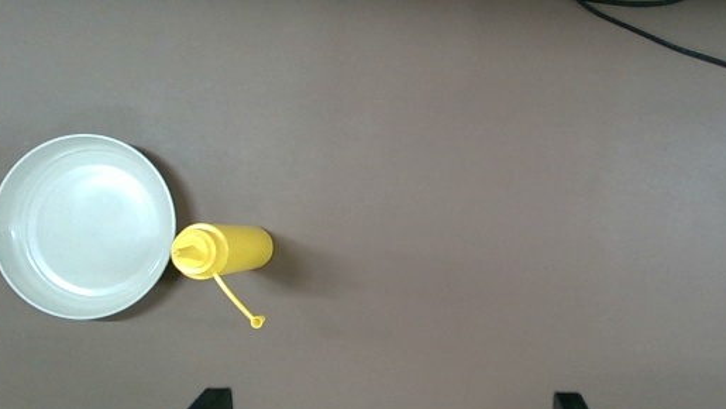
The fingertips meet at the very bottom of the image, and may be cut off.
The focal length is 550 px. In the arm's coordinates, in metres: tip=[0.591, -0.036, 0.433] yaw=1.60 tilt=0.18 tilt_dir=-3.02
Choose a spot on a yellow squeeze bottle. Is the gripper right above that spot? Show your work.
Yellow squeeze bottle: at (209, 251)
Going straight down, the gripper lands at: (427, 286)
Gap right in the picture ≈ -0.178 m
Gap up in the picture ≈ 0.043 m
Picture right, in the arm's axes = (cos(yaw), sin(yaw)) = (cos(1.60), sin(1.60)) = (-0.029, 1.000)
Picture up, in the arm's axes = (-sin(yaw), cos(yaw)) = (-1.000, -0.029)
Move = gap right × picture right + gap up × picture up = -0.178 × (-0.029, 1.000) + 0.043 × (-1.000, -0.029) = (-0.038, -0.179) m
New position = tip + move = (0.591, -0.036) + (-0.038, -0.179) = (0.553, -0.215) m
Length of the move = √((-0.038)² + (-0.179)²) = 0.183 m
Lined up (within 0.02 m)? 0.183 ≥ 0.02, so no
